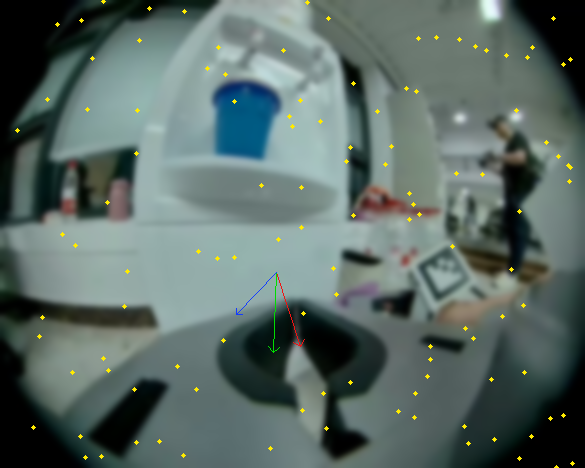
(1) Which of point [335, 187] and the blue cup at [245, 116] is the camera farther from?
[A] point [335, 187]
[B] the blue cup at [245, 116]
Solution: [A]
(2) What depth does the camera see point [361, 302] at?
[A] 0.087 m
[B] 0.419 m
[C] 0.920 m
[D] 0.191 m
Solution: [D]
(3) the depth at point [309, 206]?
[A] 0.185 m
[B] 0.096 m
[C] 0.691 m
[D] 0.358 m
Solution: [A]
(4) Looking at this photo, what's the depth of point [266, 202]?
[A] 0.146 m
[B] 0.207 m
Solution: [A]
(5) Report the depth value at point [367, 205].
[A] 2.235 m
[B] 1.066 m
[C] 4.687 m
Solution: [B]
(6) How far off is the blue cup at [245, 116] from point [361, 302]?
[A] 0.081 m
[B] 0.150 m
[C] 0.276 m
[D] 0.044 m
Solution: [C]
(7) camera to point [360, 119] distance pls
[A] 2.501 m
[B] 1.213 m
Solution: [B]
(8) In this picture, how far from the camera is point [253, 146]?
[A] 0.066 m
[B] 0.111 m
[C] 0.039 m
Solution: [B]
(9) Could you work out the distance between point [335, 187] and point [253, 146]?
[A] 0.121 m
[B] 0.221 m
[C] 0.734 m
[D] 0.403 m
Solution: [A]
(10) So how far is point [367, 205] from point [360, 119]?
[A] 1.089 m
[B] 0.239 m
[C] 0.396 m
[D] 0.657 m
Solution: [A]
